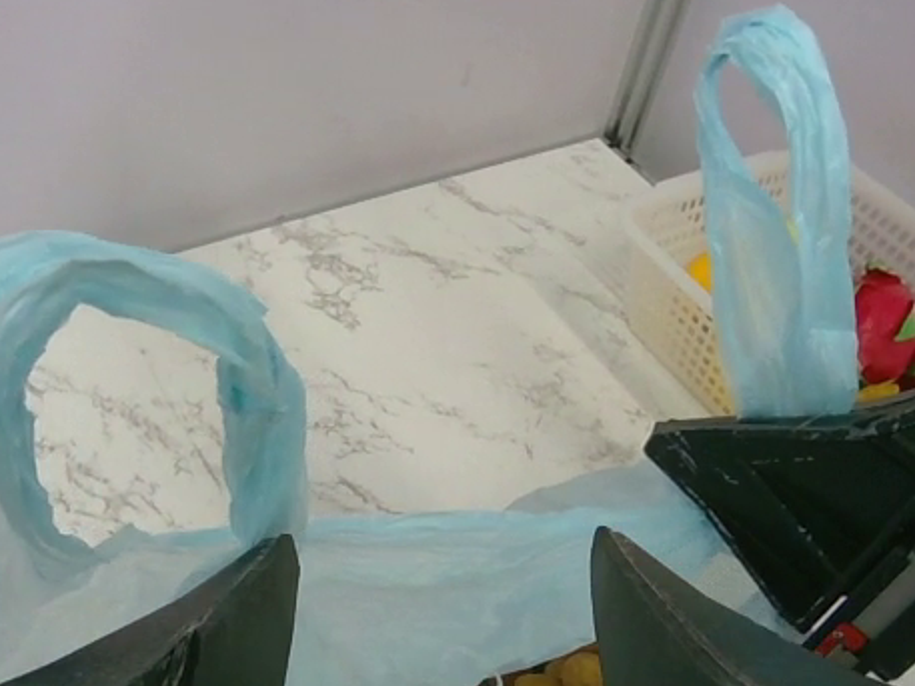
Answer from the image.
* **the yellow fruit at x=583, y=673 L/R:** right
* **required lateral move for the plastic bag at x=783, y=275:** right
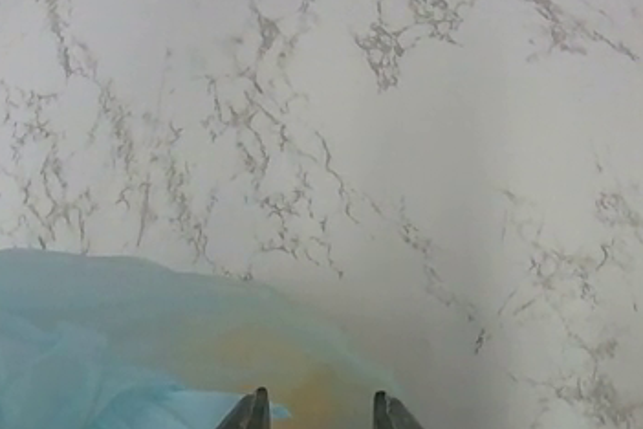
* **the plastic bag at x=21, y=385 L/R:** left
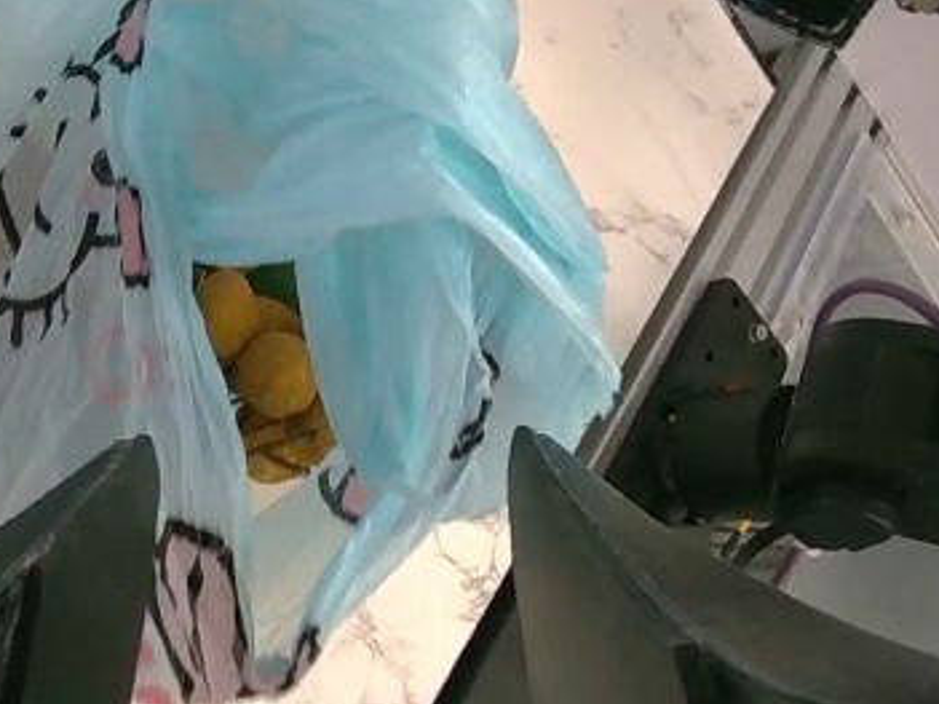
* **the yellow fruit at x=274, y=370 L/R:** left
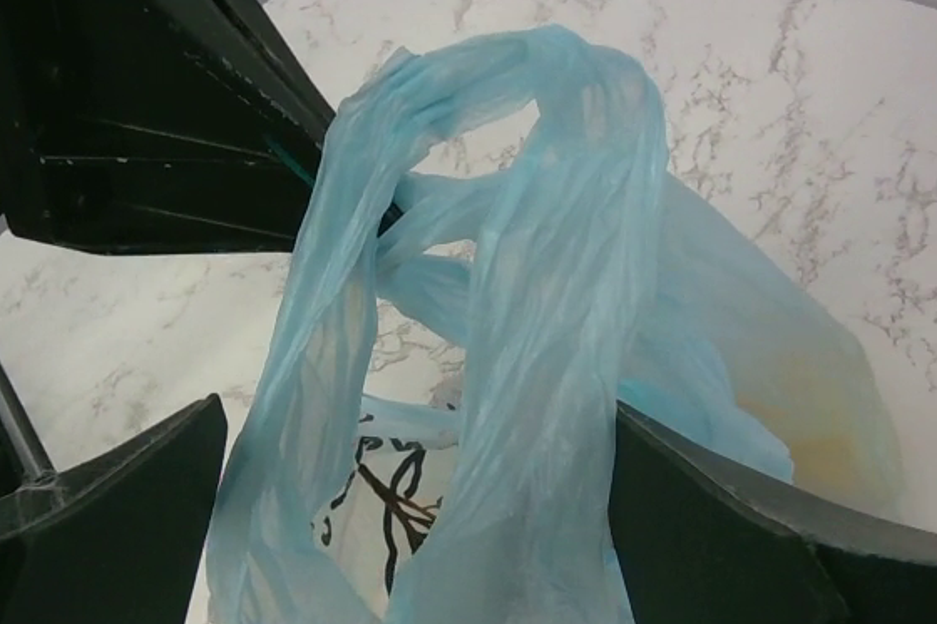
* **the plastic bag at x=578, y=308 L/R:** right
